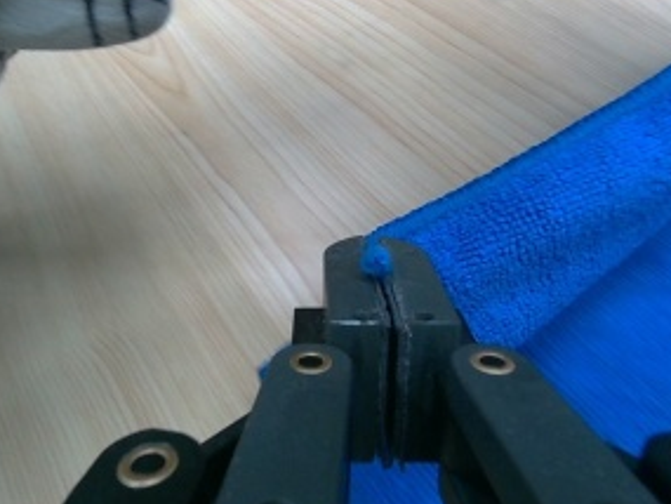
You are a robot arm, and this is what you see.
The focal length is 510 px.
Please tell me the depth of the blue cloth at x=653, y=201 as seen from the camera.
The camera is 15.0 centimeters from the blue cloth at x=653, y=201.
Which is nearer in depth, point x=340, y=302 or point x=191, y=394?
The closer one is point x=340, y=302.
Could you figure out which of point x=530, y=133 and point x=545, y=213 is farther away?
My answer is point x=530, y=133.
Estimate the true distance between point x=627, y=168 and the blue cloth at x=653, y=201.
Estimated: 1.3 centimeters.
